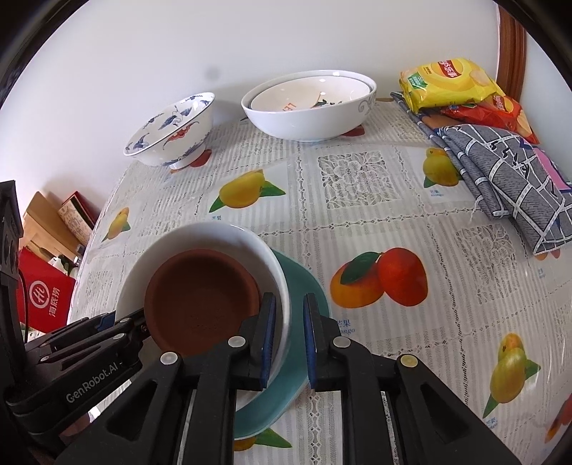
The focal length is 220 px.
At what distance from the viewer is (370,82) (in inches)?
9.61

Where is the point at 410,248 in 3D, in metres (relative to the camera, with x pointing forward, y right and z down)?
(0.176, 0.107, 0.004)

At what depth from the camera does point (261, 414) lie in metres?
0.101

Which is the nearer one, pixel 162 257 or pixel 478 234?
pixel 162 257

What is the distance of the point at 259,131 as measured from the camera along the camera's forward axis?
0.334m

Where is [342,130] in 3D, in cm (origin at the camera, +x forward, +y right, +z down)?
(24.3, 6.5, -14.1)

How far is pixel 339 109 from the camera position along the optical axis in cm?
20.6

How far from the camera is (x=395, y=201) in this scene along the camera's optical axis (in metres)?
0.205

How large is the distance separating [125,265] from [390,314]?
0.313 m

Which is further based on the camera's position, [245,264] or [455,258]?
[455,258]

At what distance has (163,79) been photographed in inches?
11.54

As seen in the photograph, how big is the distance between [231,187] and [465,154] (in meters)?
0.286

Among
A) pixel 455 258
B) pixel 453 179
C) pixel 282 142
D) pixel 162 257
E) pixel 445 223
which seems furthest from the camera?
pixel 282 142

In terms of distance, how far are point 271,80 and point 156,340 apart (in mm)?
397

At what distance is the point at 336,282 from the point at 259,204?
12.0 cm

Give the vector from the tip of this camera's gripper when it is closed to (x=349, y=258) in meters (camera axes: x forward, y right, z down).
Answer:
(0.055, 0.049, -0.024)

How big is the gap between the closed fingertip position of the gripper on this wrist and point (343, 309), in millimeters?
54

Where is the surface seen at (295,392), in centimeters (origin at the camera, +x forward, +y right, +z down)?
(10.6, 0.3, 8.5)

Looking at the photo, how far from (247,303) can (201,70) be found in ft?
1.416

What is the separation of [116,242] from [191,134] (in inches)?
8.04

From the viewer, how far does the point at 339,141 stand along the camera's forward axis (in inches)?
10.69

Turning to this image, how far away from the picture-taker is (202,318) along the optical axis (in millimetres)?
118

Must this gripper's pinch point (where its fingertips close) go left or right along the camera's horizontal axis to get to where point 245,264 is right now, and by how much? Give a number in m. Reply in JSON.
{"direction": "left", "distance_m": 0.028}

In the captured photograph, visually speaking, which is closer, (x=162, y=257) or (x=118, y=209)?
(x=162, y=257)

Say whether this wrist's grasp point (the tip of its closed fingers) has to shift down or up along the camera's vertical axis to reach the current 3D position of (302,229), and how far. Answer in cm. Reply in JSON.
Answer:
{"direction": "up", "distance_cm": 5.1}

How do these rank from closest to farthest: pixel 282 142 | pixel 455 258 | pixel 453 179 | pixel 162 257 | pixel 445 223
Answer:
pixel 162 257
pixel 455 258
pixel 445 223
pixel 453 179
pixel 282 142

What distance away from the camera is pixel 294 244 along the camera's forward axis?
202 millimetres
